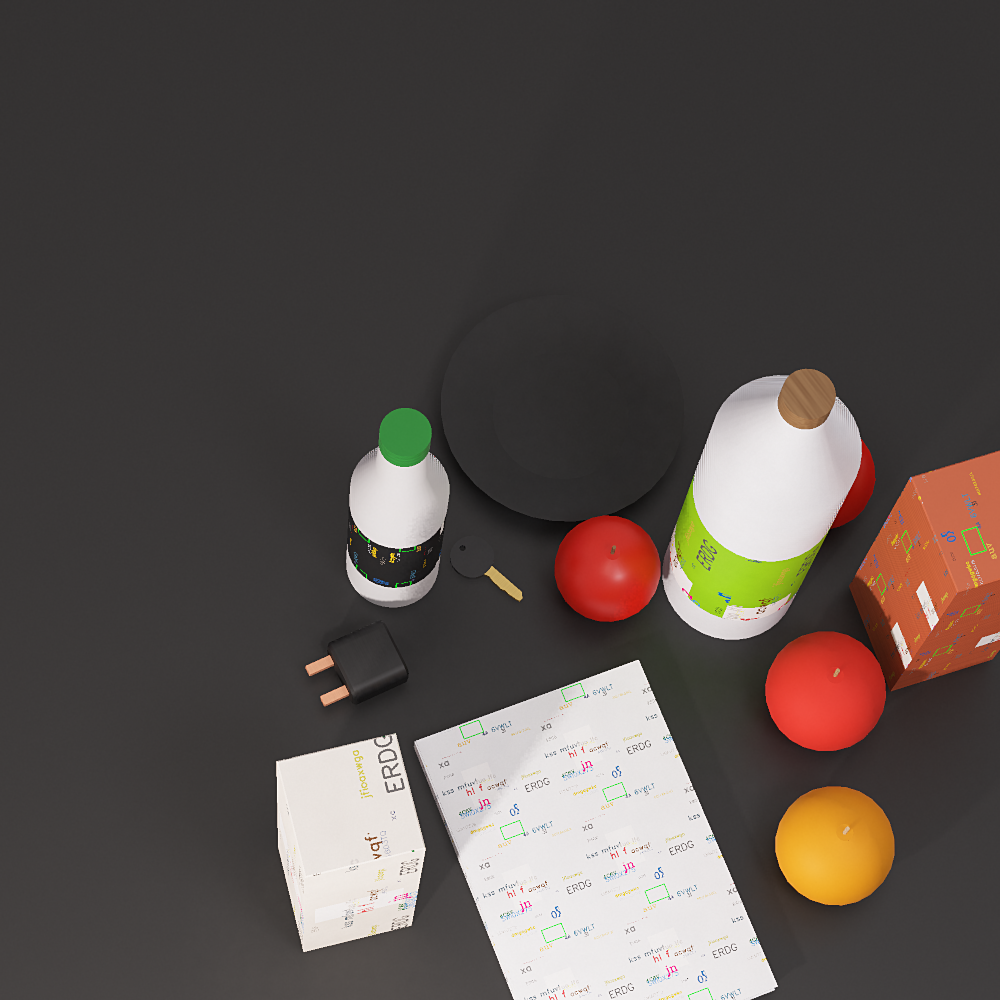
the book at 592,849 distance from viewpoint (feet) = 6
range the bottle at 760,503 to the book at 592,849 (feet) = 1
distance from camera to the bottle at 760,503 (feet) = 5
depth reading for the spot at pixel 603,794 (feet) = 6
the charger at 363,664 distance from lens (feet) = 6
